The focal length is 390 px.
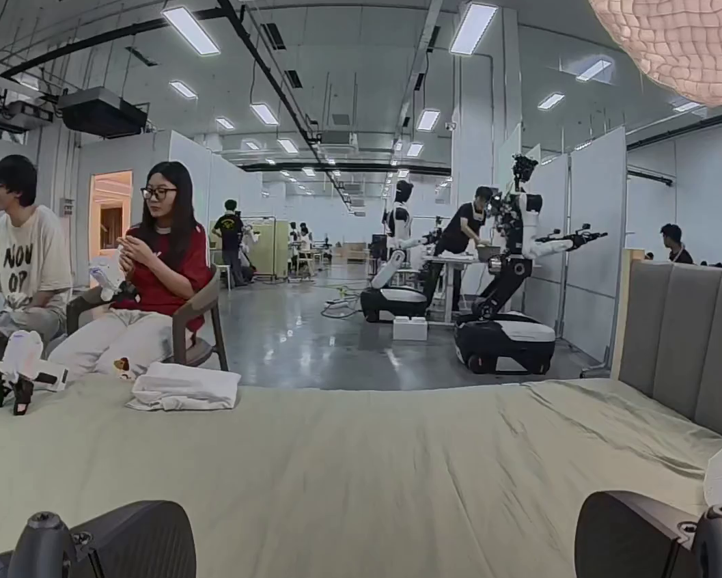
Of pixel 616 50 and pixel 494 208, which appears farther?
pixel 616 50

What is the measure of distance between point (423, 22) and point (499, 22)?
126.5 cm

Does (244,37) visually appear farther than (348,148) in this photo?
No

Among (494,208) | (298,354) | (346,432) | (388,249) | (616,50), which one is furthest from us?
(616,50)

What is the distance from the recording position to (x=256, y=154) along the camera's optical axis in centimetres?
741.2

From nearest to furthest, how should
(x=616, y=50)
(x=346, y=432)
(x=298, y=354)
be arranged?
(x=346, y=432) < (x=298, y=354) < (x=616, y=50)

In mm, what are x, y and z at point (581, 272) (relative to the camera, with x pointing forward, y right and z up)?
(2835, 1794, 160)

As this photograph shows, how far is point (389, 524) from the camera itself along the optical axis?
1.433 ft

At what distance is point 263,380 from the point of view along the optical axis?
97.92 inches

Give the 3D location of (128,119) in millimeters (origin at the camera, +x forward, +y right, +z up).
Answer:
(5763, -4146, 3036)

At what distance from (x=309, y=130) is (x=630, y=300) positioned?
299.69 inches

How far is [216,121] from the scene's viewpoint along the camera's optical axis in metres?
7.175

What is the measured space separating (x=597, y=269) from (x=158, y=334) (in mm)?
2806

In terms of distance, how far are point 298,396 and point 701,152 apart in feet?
26.465

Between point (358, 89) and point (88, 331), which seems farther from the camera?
point (358, 89)

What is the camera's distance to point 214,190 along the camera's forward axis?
22.854ft

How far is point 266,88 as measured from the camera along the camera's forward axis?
6.637 metres

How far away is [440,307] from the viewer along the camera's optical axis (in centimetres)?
441.4

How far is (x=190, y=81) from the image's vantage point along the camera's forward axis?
6406 mm

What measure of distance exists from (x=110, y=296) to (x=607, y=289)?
287.1 centimetres

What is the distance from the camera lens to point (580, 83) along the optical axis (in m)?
5.913

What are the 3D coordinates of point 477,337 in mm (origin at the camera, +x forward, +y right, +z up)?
(2425, 757, -313)

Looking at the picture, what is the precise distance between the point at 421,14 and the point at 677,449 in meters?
6.973
